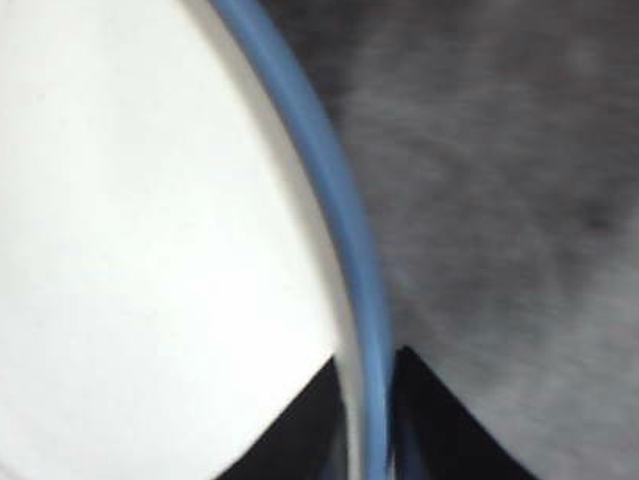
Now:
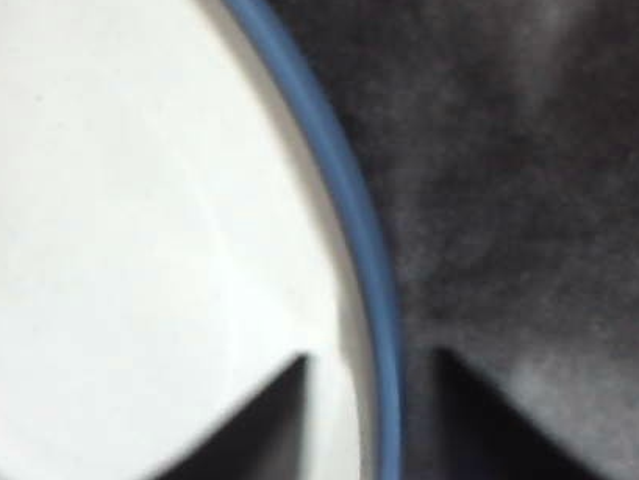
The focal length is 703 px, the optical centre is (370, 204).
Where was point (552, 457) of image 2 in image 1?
on the gripper
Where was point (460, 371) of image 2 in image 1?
on the gripper
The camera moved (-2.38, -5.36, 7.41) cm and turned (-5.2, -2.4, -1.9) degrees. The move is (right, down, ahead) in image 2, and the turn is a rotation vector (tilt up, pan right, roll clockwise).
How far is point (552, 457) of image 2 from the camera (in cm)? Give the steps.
In image 1: it moves with the camera, so can't triangulate
Depth by eye ≈ 8.5 cm
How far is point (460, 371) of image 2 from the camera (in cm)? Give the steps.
In image 1: it moves with the camera, so can't triangulate
Depth by eye ≈ 11.1 cm
